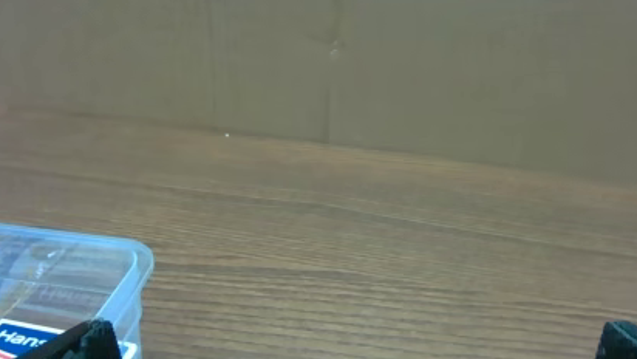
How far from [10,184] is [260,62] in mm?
294

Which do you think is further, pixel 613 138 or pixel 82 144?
pixel 82 144

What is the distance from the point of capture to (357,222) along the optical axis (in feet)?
1.582

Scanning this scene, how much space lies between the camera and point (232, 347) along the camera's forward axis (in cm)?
33.9

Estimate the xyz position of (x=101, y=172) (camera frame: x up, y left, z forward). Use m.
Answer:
(0.008, 0.231, 0.549)

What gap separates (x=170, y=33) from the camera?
61.5 cm

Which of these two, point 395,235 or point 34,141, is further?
point 34,141

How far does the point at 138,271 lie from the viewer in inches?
9.80

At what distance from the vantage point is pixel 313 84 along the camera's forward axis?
610mm

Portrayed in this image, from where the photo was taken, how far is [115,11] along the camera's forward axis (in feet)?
2.024

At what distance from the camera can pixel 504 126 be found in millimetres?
585

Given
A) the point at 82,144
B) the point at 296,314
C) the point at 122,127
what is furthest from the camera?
the point at 122,127

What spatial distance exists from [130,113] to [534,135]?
515 mm

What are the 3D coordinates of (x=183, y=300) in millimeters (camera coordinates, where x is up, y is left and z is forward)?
(-89, 99, 378)

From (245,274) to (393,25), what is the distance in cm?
32.7

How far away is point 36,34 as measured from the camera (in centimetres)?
65.0

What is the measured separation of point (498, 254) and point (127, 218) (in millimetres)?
338

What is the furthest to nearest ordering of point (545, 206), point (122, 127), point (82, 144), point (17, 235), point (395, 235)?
point (122, 127)
point (82, 144)
point (545, 206)
point (395, 235)
point (17, 235)

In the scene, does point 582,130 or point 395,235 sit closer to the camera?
point 395,235

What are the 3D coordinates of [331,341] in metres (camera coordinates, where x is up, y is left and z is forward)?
(-0.110, -0.010, 0.346)

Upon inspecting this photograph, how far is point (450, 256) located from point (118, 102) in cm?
47.6

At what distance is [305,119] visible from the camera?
2.073 ft

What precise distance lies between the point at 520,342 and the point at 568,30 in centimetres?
35.4
